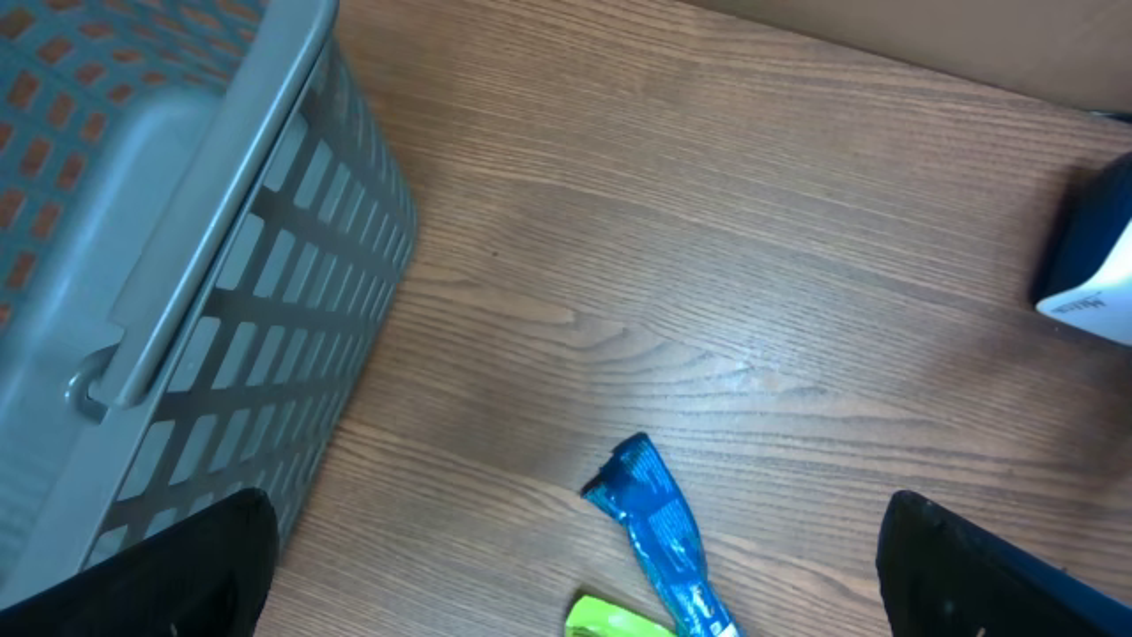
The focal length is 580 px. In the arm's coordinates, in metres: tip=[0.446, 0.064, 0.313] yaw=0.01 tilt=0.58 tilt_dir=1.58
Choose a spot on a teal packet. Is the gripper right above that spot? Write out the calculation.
Teal packet: at (634, 492)
Going straight down, the gripper lands at: (565, 419)
Offset right in the picture ~ 0.046 m
Offset up in the picture ~ -0.045 m
Picture right, in the arm's axes = (cos(yaw), sin(yaw)) = (cos(0.01), sin(0.01)) = (1.000, 0.010)
Picture up, in the arm's axes = (-sin(yaw), cos(yaw)) = (-0.010, 1.000)
Move = offset right * picture right + offset up * picture up = 0.046 * (1.000, 0.010) + (-0.045) * (-0.010, 1.000) = (0.046, -0.045) m
New position = tip + move = (0.446, 0.064) + (0.046, -0.045) = (0.492, 0.019) m
Length of the move = sqrt(0.046**2 + (-0.045)**2) = 0.064 m
Lined up (within 0.02 m)? 0.064 >= 0.02, so no
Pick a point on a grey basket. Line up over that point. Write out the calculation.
Grey basket: at (209, 214)
Going straight down, the gripper lands at: (565, 419)
Offset right in the picture ~ -0.095 m
Offset up in the picture ~ 0.067 m
Picture right, in the arm's axes = (cos(yaw), sin(yaw)) = (cos(0.01), sin(0.01)) = (1.000, 0.010)
Picture up, in the arm's axes = (-sin(yaw), cos(yaw)) = (-0.010, 1.000)
Move = offset right * picture right + offset up * picture up = -0.095 * (1.000, 0.010) + 0.067 * (-0.010, 1.000) = (-0.096, 0.066) m
New position = tip + move = (0.446, 0.064) + (-0.096, 0.066) = (0.350, 0.130) m
Length of the move = sqrt((-0.096)**2 + 0.066**2) = 0.116 m
Lined up before moving (within 0.02 m)? 0.116 >= 0.02, so no
